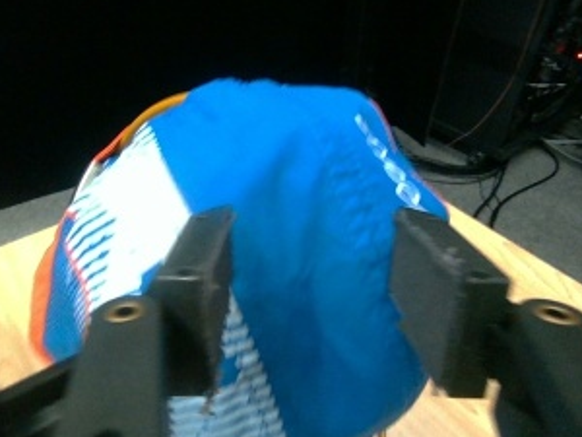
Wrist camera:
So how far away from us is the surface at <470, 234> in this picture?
470 mm

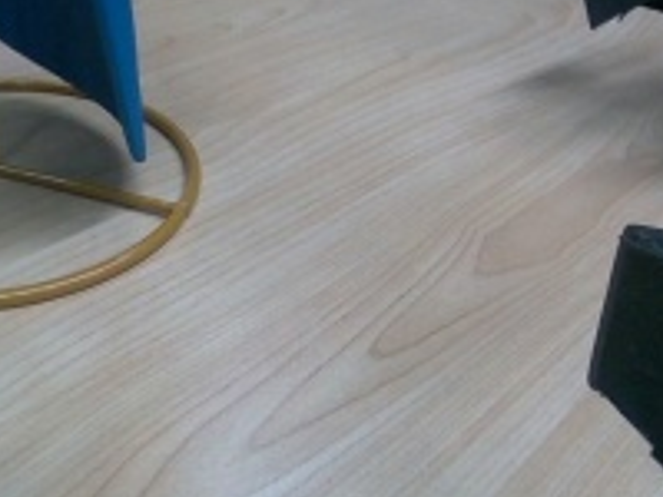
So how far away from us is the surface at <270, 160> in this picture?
292 mm

